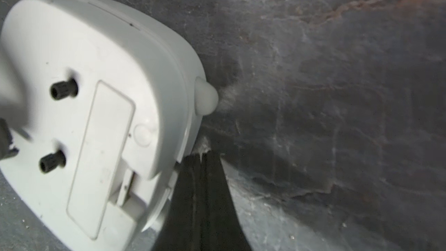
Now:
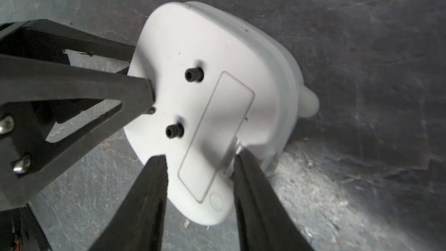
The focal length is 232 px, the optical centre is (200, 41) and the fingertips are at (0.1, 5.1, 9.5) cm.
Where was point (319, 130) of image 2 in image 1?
[236, 147]
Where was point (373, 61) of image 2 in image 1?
[298, 83]
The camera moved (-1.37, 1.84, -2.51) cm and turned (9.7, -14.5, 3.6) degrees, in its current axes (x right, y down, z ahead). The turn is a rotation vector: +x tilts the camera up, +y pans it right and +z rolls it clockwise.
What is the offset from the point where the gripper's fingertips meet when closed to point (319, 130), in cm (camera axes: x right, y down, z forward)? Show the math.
In image 1: (236, 147)
Lens distortion: small
Corrected for the turn = (236, 147) rotated by (-9.7, 14.5, -3.6) degrees = (317, 206)
Disparity in y = 206 - 130 = 76 px
Pixels from centre = 206 - 41 = 165 px
Depth = (focal length * move down - pixels from centre * move ahead) / disparity = (232 * 1.84 - 165 * (-2.51)) / 76 = (426.88 - (-414.15)) / 76 = 841.03 / 76 = 11.1 cm
Right of the camera: about 5.7 cm
Down from the camera: about 4.0 cm
Offset = (right, down, depth) - fingertips = (5.7, 4.0, 11.1) - (0.1, 5.1, 9.5) = (5.6, -1.1, 1.6) cm
Would the fingertips close on that exact spot? no
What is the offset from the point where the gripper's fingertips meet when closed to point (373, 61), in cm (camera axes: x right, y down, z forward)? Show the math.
In image 1: (298, 83)
Lens distortion: small
Corrected for the turn = (298, 83) rotated by (-9.7, 14.5, -3.6) degrees = (390, 126)
Disparity in y = 126 - 61 = 65 px
Pixels from centre = 126 - 41 = 85 px
Depth = (focal length * move down - pixels from centre * move ahead) / disparity = (232 * 1.84 - 85 * (-2.51)) / 65 = (426.88 - (-213.35)) / 65 = 640.23 / 65 = 9.8 cm
Right of the camera = (x - centre x) * depth / focal length = (373 - 200) * 9.8 / 232 = 7.3 cm
Down from the camera = (y - centre y) * depth / focal length = (61 - 41) * 9.8 / 232 = 0.8 cm
Offset = (right, down, depth) - fingertips = (7.3, 0.8, 9.8) - (0.1, 5.1, 9.5) = (7.2, -4.3, 0.3) cm
Would the fingertips close on that exact spot? no
